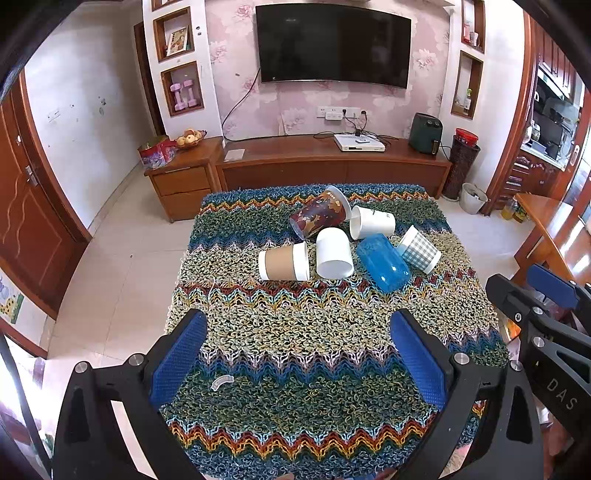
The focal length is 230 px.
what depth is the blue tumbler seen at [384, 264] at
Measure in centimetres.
~38.0 cm
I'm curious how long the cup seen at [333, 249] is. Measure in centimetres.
~9.8 cm
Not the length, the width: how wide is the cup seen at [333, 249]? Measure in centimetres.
~6.2 cm
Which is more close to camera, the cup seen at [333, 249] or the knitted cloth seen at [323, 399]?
The knitted cloth
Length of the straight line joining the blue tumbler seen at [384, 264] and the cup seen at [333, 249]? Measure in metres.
~0.096 m
